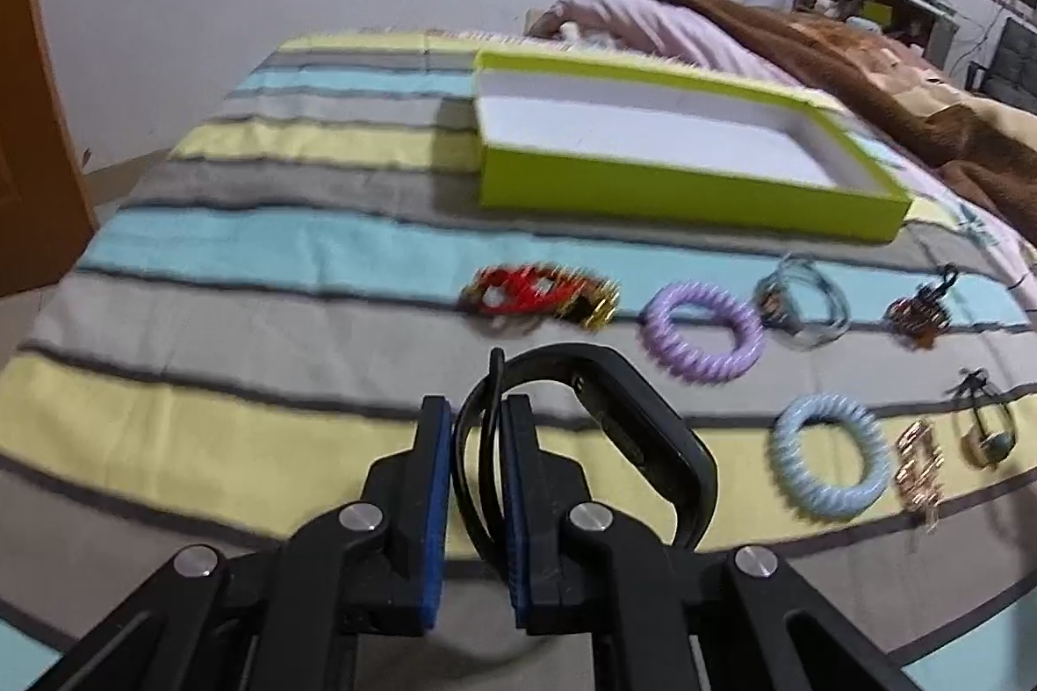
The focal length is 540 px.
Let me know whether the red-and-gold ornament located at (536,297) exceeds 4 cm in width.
no
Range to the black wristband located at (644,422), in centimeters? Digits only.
11.7
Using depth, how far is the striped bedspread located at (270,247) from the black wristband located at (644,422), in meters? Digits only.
0.175
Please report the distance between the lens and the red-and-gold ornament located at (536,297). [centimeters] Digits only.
20.1
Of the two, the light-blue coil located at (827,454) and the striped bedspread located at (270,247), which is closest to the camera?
light-blue coil
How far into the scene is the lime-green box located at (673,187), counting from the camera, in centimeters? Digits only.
25.1
